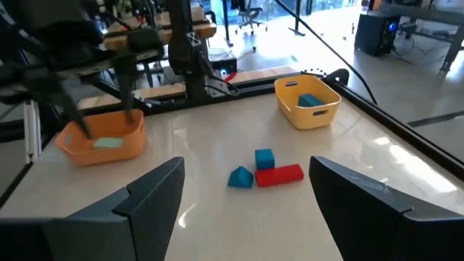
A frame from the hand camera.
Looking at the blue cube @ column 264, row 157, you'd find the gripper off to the left in this shot.
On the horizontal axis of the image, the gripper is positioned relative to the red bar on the left.
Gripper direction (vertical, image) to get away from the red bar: up.
